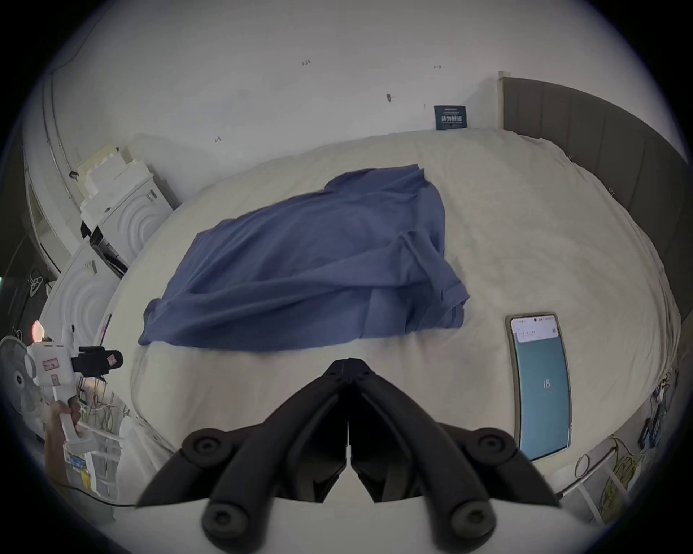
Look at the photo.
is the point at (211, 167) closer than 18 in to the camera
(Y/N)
N
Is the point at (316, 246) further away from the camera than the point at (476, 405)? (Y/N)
Y
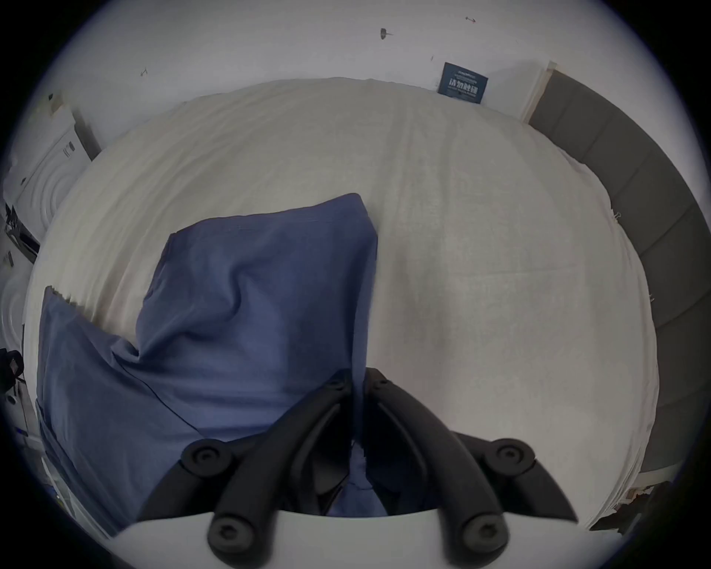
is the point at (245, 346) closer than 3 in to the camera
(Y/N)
N
